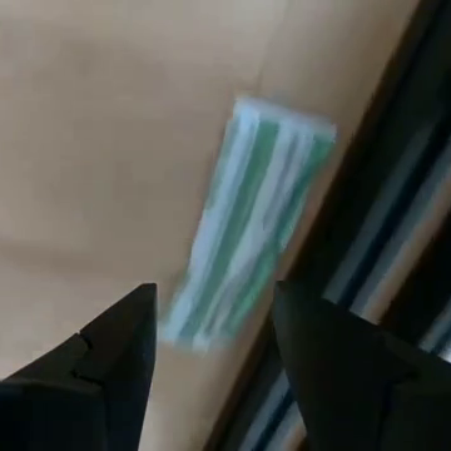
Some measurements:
Q: From the wrist camera view, is the pale green-white strip at (254, 218) on the gripper's left side? (yes/no)
A: No.
Q: What's the distance to the pale green-white strip at (254, 218) from the camera position? Report lengths in inches. A rough figure will do.
A: It's 5 in away.
Q: Point the gripper at the pale green-white strip at (254, 218): going by the camera picture, up or down?
A: The answer is up.
